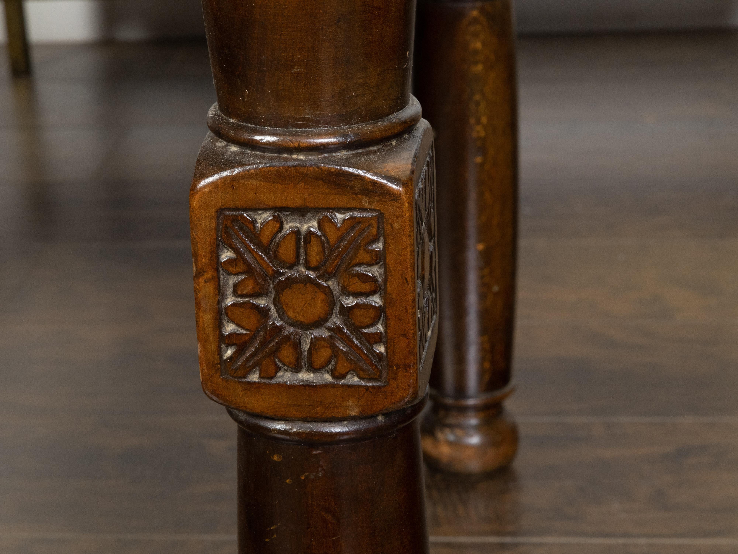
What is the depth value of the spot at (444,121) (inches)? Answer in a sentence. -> The camera is separated from the spot at (444,121) by 26.5 in.
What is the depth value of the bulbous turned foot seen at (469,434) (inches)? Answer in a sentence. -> The camera is separated from the bulbous turned foot seen at (469,434) by 29.1 in.
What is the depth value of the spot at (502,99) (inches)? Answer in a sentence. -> The camera is separated from the spot at (502,99) by 26.6 in.
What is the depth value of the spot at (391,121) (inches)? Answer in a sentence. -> The camera is separated from the spot at (391,121) by 16.6 in.
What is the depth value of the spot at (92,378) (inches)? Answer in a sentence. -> The camera is separated from the spot at (92,378) by 35.5 in.
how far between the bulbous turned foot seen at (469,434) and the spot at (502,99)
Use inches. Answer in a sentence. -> The segment joining the bulbous turned foot seen at (469,434) and the spot at (502,99) has a length of 6.9 in.
